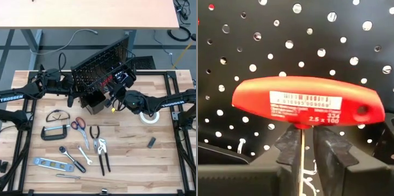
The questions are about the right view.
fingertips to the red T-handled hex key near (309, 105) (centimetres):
2.3
